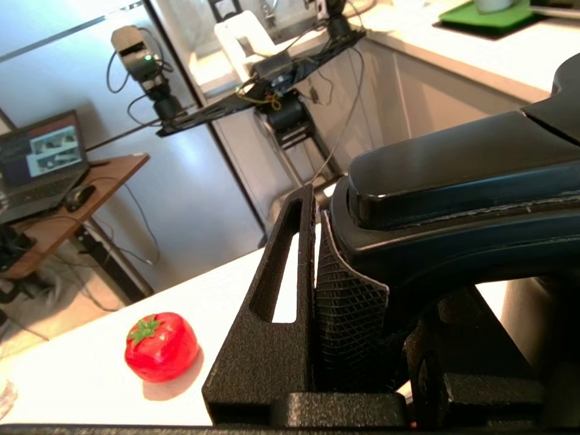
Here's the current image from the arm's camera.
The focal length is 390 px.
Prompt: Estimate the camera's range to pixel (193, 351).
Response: 45.8 centimetres

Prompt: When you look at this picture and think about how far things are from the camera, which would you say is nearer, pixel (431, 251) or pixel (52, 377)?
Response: pixel (431, 251)

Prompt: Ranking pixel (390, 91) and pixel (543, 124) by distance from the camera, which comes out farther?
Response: pixel (390, 91)

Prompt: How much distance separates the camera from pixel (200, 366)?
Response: 46.4 centimetres

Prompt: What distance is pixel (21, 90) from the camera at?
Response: 142.2 centimetres

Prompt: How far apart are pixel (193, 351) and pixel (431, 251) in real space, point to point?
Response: 44.1 centimetres

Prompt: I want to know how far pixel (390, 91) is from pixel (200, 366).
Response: 122.7 centimetres

